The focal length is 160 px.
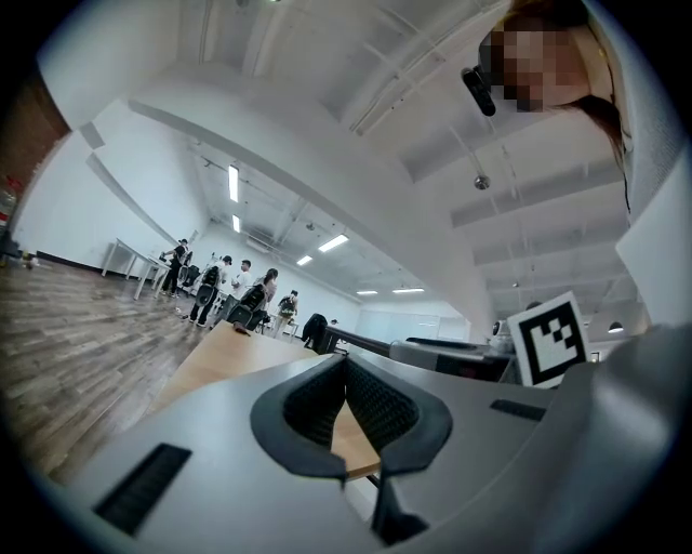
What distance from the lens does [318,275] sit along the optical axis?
5.965 m

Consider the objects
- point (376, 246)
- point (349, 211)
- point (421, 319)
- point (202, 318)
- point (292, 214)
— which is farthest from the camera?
point (421, 319)

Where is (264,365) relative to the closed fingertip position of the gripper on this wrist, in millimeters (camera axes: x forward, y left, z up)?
(516, 369, -341)

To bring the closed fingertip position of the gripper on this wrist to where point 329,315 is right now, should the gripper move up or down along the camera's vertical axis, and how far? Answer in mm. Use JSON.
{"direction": "down", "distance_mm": 1392}

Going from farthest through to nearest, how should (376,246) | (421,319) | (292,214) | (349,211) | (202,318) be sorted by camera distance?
(421,319), (292,214), (202,318), (376,246), (349,211)

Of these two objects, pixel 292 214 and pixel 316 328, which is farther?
pixel 292 214

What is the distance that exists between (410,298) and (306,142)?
5.469 metres

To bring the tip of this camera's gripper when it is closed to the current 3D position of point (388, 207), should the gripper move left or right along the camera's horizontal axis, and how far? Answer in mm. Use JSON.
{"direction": "right", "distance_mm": 582}

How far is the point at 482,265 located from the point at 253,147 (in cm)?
569.1

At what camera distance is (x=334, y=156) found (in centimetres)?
171.4

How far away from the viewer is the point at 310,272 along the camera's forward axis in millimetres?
5881

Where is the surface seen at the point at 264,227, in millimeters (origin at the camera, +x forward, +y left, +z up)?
(5192, 2825, 1670)

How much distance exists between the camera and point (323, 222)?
427.2 centimetres

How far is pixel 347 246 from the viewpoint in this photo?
16.540 feet

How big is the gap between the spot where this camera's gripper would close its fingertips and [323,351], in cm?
142.8

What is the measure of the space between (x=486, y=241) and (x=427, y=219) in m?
2.114

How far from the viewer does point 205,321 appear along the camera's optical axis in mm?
2949

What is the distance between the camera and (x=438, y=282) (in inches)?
108.86

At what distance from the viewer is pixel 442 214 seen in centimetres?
299.9

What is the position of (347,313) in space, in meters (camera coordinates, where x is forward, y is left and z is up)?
(5.934, -0.054, -1.377)

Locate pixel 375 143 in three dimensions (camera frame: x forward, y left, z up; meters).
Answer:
(2.091, -0.455, 2.044)

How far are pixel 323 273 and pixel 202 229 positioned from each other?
474.4cm

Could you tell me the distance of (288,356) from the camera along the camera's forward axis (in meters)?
0.919

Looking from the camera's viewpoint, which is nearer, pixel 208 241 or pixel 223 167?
pixel 223 167

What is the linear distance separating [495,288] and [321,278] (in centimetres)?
607.9

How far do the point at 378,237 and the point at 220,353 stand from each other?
6.331 ft
